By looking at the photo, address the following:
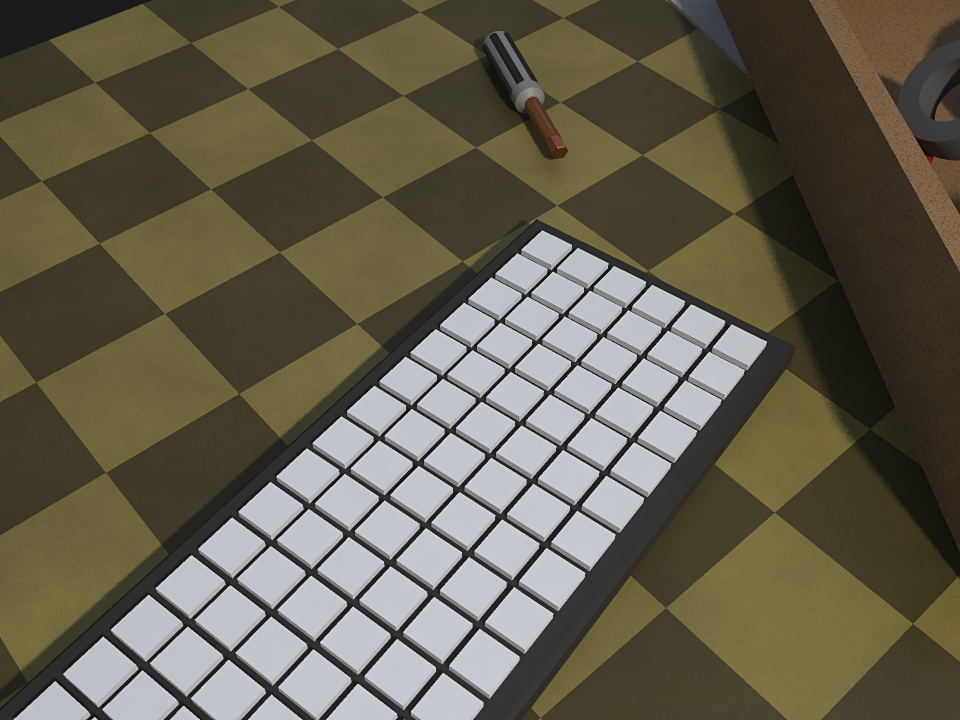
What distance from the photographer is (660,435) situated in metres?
0.394

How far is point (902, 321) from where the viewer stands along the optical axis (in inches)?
16.21

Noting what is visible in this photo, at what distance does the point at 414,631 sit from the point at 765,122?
1.130 ft

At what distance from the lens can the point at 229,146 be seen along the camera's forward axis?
53.7cm

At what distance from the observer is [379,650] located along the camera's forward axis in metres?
0.340

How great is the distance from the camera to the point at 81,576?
0.374 metres

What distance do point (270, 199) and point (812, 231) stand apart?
25.9 cm

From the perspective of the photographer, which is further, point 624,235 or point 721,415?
point 624,235

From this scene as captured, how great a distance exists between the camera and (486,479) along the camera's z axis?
15.00 inches

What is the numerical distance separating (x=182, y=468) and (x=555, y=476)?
0.144 m

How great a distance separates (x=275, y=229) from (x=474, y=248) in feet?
0.311

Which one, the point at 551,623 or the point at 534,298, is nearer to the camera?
the point at 551,623

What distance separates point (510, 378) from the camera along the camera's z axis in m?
0.413

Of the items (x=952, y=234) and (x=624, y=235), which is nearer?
(x=952, y=234)

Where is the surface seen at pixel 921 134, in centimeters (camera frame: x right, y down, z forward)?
(20.3, -10.3, 48.3)

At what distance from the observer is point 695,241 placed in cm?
49.0

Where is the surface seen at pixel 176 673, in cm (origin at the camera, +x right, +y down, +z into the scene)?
(-9.6, 9.9, 33.2)
